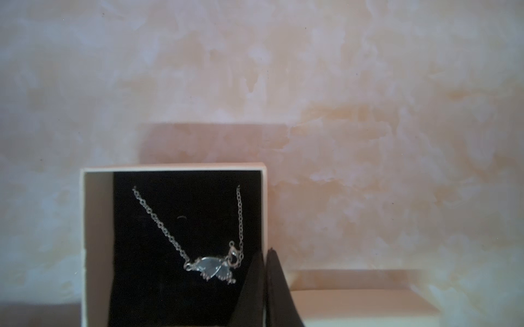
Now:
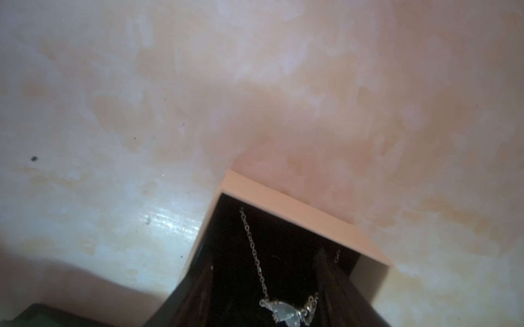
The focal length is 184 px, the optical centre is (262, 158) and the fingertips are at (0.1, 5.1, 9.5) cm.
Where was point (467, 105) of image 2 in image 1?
[298, 30]
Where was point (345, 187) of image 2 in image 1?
[232, 128]
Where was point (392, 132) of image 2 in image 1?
[250, 72]
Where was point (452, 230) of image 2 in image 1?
[341, 127]
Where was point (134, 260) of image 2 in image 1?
[66, 271]
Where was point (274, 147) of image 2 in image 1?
[160, 120]
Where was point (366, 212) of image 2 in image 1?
[259, 141]
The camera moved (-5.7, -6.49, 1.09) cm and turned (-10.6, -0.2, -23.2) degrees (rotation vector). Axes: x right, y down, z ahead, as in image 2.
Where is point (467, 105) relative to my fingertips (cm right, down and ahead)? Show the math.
Same point in image 1: (298, 30)
Lens distortion: small
Without the rotation = (298, 30) rotated by (10.6, 0.2, 23.2) degrees = (367, 3)
Shift in y = 3 - 105 = -102 px
Pixels from centre = 3 - 158 = -155 px
Depth = (focal length * move down - pixels from centre * move ahead) / shift = (184 * (-6.49) - (-155) * 1.09) / (-102) = (-1194.16 - (-168.95)) / (-102) = -1025.21 / (-102) = 10.1 cm
Right of the camera ~ 11.3 cm
Down from the camera ~ -2.7 cm
From the fingertips = (right, down, depth) - fingertips = (11.3, -2.7, 10.1) - (0.1, 5.1, 9.5) = (11.2, -7.8, 0.6) cm
Between the fingers? no
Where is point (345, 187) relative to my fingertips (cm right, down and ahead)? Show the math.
Same point in image 1: (232, 128)
Lens distortion: small
Without the rotation = (232, 128) rotated by (10.6, 0.2, 23.2) degrees = (253, 82)
Shift in y = 82 - 187 = -105 px
Pixels from centre = 82 - 158 = -76 px
Depth = (focal length * move down - pixels from centre * move ahead) / shift = (184 * (-6.49) - (-76) * 1.09) / (-105) = (-1194.16 - (-82.84)) / (-105) = -1111.32 / (-105) = 10.6 cm
Right of the camera = (x - centre x) * depth / focal length = (345 - 262) * 10.6 / 184 = 4.8 cm
Down from the camera = (y - centre y) * depth / focal length = (187 - 158) * 10.6 / 184 = 1.7 cm
From the fingertips = (right, down, depth) - fingertips = (4.8, 1.7, 10.6) - (0.1, 5.1, 9.5) = (4.7, -3.4, 1.1) cm
Between the fingers? no
